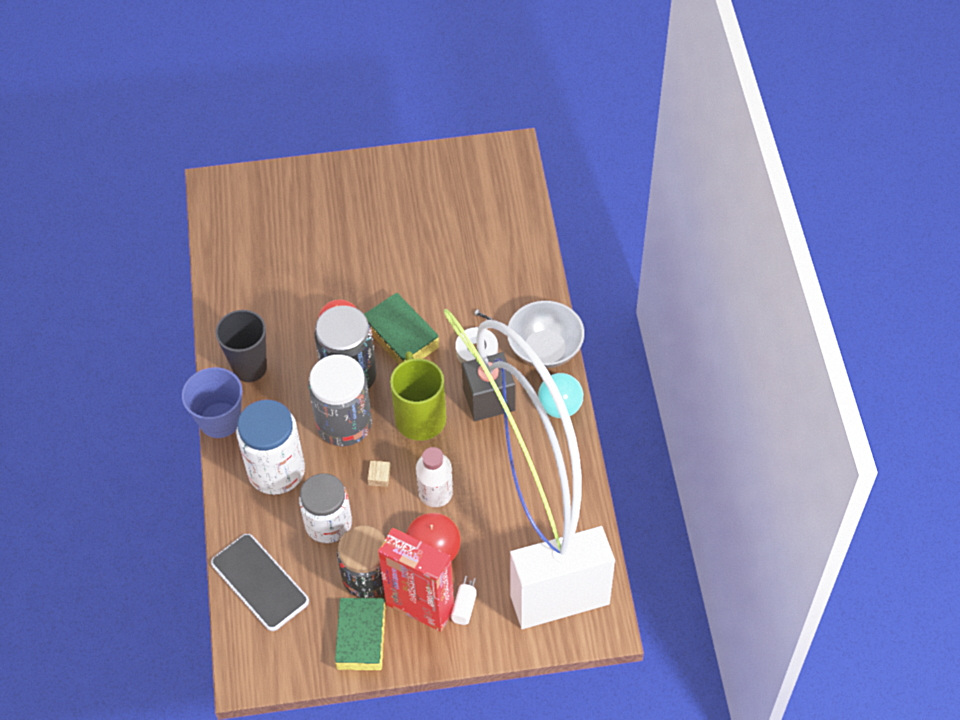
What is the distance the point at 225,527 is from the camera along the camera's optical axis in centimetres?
239.1

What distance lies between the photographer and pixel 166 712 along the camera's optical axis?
113.76 inches

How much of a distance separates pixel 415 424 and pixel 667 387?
0.796 meters

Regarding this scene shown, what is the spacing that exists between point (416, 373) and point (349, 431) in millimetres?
132

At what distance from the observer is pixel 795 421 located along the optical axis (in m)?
2.152

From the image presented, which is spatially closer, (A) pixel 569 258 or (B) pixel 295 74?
(A) pixel 569 258

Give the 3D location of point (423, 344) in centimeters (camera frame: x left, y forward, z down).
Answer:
(8.7, 251.7, -2.4)

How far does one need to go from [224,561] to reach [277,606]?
0.351ft

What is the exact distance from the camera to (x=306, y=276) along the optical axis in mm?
2632

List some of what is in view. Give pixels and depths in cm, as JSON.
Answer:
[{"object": "bottle", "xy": [434, 478], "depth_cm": 233.8}, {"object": "sponge", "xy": [401, 329], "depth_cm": 253.2}]

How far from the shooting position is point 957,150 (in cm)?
354.7

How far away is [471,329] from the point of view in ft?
8.361

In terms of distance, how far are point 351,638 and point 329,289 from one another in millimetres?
613

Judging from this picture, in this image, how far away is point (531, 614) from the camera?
226.3 cm

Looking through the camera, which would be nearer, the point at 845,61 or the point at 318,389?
the point at 318,389

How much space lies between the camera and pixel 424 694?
2.900 metres

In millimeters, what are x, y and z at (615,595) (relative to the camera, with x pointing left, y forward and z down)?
(-192, 2323, 333)

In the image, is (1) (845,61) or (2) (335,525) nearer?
(2) (335,525)
